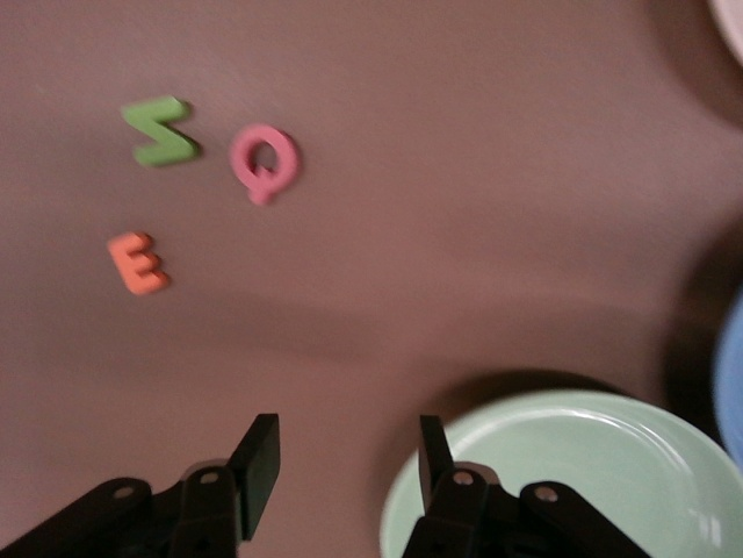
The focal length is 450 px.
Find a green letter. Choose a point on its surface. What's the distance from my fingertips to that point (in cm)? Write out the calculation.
Where the fingertips would meet: pixel (347, 454), depth ≈ 16.4 cm
Green letter: pixel (160, 130), depth ≈ 22.9 cm
Forward = object depth − fingertip depth = 22.9 − 16.4 = 6.5 cm
Right of the fingertips ≈ -10.0 cm
Down from the fingertips ≈ -14.1 cm
Total distance = √(forward² + right² + down²) = √(6.5² + (-10.0)² + (-14.1)²) = 18.5 cm
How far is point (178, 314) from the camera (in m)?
0.265
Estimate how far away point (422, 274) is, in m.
0.243
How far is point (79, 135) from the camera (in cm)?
24.3
